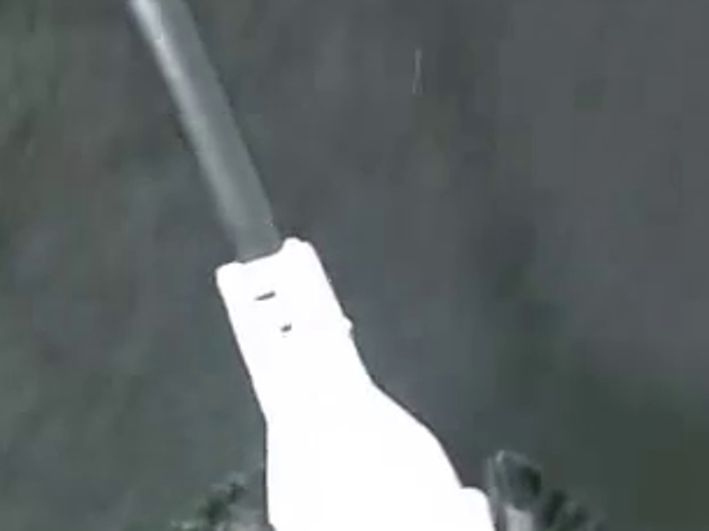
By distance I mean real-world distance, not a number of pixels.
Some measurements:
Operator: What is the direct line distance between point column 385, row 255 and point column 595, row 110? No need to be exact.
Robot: They're about 4 cm apart.
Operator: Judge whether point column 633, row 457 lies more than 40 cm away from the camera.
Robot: no
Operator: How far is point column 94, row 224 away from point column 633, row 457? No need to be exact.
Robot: Approximately 9 cm.
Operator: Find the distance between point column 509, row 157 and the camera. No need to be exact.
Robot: Close to 15 cm.
